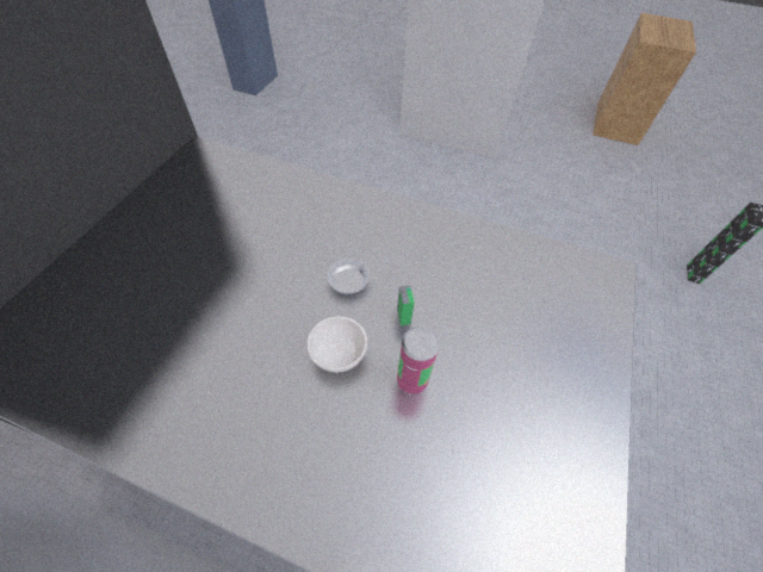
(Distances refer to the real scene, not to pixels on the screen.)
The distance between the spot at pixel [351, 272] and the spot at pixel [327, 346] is 6.6 in.
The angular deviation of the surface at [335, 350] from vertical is 90°.
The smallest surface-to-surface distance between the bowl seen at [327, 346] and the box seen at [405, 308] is 2.9 in.
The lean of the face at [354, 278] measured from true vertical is 89°.
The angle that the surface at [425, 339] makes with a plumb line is 90°.
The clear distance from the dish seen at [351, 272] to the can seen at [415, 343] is 6.5 in.
